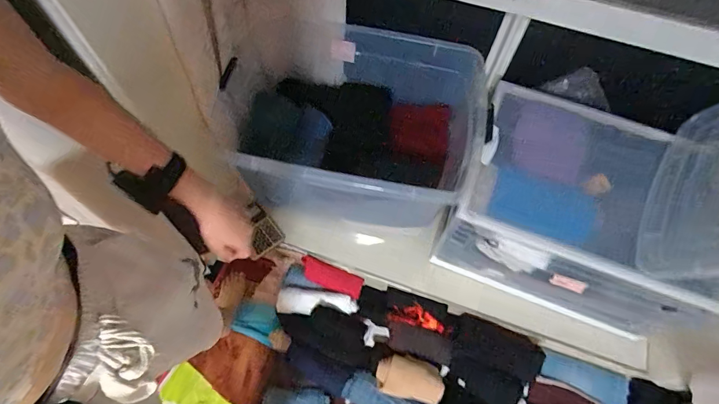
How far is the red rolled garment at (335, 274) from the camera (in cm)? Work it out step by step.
Endpoints: (301, 262), (362, 288)
True span ≈ 22.5 cm
Span in the image = √((362 - 301)² + (288 - 262)²) = 66 px
Focal length ≈ 390 px
Distance from the camera = focal length · true span / span in the image = 390 · 22.5 / 66 = 133.0 cm
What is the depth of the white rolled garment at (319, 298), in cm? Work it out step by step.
Endpoints: (276, 300), (358, 306)
True span ≈ 27.3 cm
Span in the image = √((358 - 276)² + (306 - 300)²) = 82 px
Distance from the camera = focal length · true span / span in the image = 390 · 27.3 / 82 = 129.8 cm
